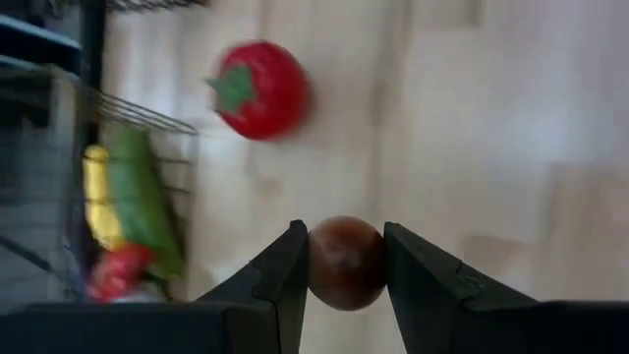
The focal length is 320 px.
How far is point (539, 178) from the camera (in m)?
0.182
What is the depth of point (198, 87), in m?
0.306
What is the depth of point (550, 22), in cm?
18.0
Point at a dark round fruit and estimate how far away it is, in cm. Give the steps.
Location: (345, 260)
Endpoints: (347, 216), (347, 310)
Span in pixels = 310 − 216 = 94 px
Real span ≈ 2.9 cm
Distance = focal length × real span / span in pixels = 320 × 2.9 / 94 = 9.9 cm
